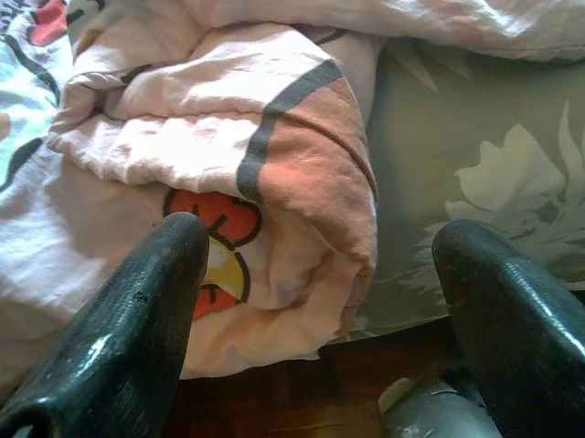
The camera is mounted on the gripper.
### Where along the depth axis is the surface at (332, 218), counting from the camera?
roughly 14.6 centimeters

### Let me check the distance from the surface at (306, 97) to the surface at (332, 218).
roughly 5.9 centimeters

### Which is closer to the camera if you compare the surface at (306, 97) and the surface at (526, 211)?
the surface at (306, 97)

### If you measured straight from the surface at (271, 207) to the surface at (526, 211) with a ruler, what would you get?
roughly 16.1 centimeters

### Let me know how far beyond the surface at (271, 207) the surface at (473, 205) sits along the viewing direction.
roughly 6.2 centimeters

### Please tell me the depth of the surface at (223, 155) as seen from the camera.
roughly 16.5 centimeters

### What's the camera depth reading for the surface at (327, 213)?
roughly 14.6 centimeters

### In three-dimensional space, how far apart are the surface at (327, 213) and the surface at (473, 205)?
roughly 11.4 centimeters

